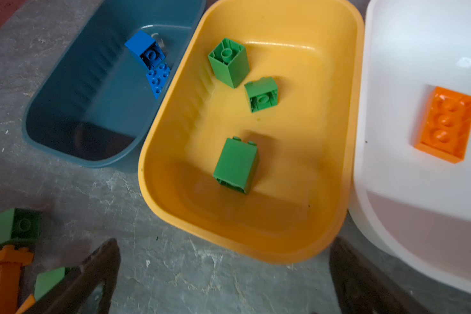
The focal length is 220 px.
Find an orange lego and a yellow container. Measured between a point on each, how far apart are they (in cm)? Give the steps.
Orange lego: at (443, 135), depth ≈ 19.3 cm
Yellow container: at (298, 30), depth ≈ 26.1 cm
Difference in the image plane ≈ 15.8 cm
Depth difference = 26.1 - 19.3 = 6.8 cm
Total distance = √(difference in the image plane² + depth difference²) = √(15.8² + 6.8²) = 17.2 cm
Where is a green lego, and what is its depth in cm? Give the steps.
Position in the image: (238, 161)
Edges: (229, 187), (244, 143)
Size in the image = √((244 - 229)² + (187 - 143)²) = 46 px
Real size ≈ 4.1 cm
Distance = focal length × real size / size in the image = 220 × 4.1 / 46 = 19.6 cm
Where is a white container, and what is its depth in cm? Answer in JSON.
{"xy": [447, 215], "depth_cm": 17.7}
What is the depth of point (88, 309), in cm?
8.1
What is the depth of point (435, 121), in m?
0.198
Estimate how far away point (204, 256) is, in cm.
20.6
